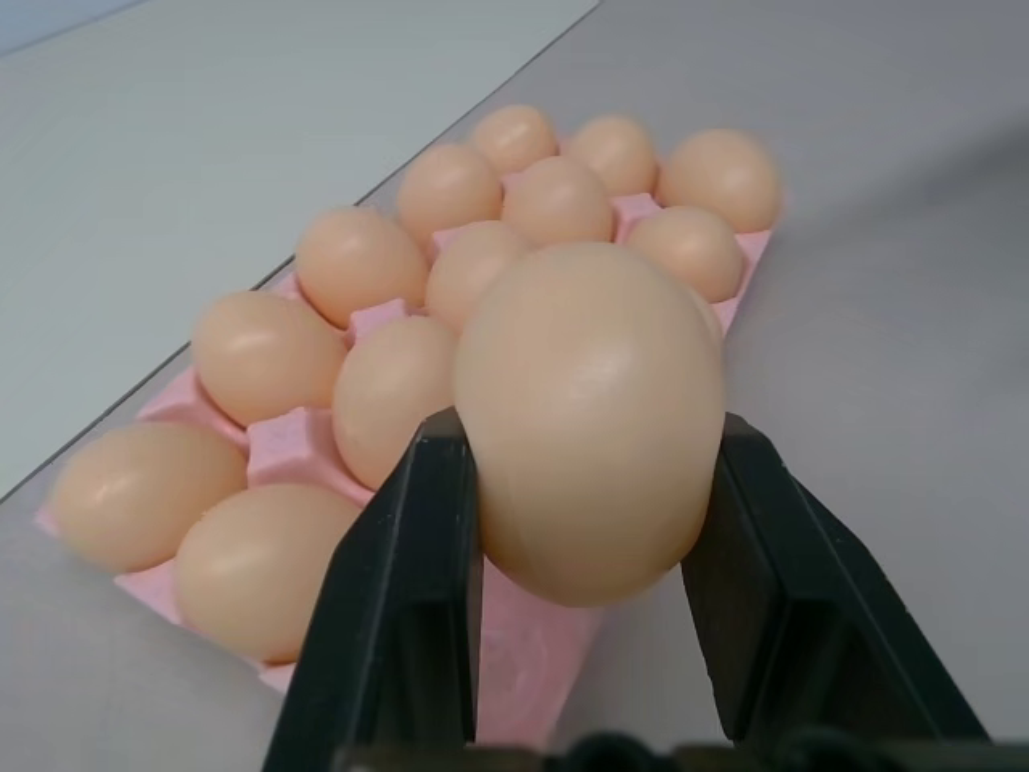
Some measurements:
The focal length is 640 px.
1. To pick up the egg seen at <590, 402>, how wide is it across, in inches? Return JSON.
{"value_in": 1.3}
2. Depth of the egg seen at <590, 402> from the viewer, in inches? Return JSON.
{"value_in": 2.9}
